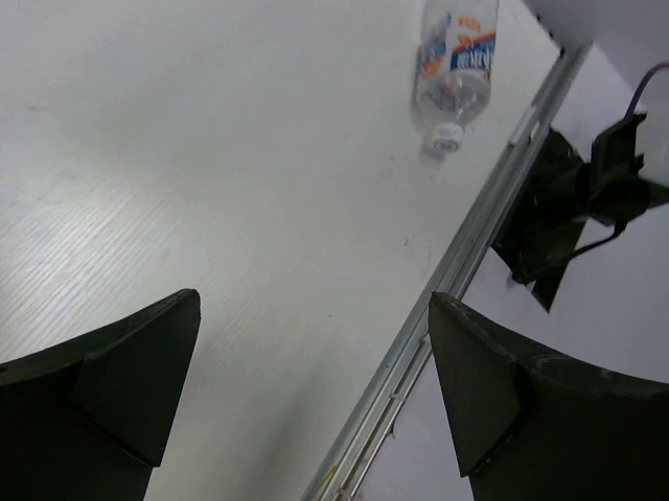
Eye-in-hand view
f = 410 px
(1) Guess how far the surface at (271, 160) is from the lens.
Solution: Looks like 35.8 cm.
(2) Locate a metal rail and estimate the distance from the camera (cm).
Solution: (459, 270), 43.2 cm
